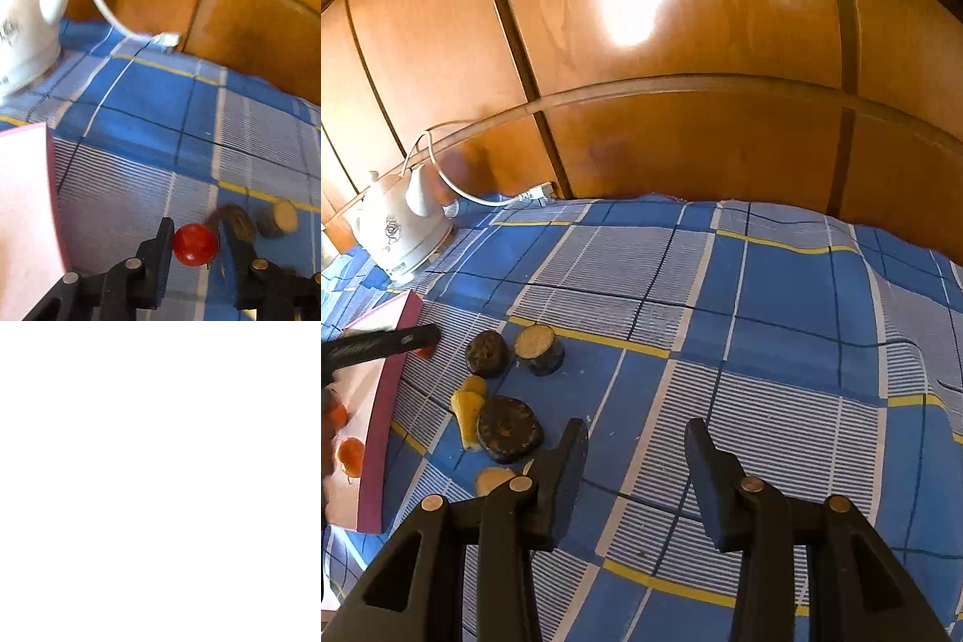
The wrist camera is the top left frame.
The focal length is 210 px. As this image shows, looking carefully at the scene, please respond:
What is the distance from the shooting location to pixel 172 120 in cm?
22.3

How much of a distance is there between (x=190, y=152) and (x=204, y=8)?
0.775ft

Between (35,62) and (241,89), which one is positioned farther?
(241,89)

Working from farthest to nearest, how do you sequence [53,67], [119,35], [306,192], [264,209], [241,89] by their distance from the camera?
[119,35] → [241,89] → [53,67] → [306,192] → [264,209]

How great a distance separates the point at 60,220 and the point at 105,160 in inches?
2.65

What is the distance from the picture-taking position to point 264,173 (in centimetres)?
21.0

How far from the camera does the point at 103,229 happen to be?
6.05 inches

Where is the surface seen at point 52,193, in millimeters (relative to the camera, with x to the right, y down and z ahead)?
(-82, 24, 142)

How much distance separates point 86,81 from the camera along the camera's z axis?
0.238 meters

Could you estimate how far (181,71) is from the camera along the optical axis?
0.276 meters

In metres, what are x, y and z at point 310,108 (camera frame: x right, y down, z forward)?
(0.263, -0.098, 0.294)

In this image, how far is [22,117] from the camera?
19.6cm

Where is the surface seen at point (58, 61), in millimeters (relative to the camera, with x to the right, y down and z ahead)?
(-154, -143, 255)

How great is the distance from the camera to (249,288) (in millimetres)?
57

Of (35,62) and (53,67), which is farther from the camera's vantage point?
(53,67)

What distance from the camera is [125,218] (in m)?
0.162

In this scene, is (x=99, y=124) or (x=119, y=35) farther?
(x=119, y=35)

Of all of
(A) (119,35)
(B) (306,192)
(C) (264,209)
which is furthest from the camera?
(A) (119,35)

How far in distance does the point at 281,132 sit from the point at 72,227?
27.1 cm

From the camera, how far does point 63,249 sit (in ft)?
0.409

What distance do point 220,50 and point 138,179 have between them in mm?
269

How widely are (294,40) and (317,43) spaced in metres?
0.043

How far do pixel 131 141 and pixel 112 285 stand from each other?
0.496ft
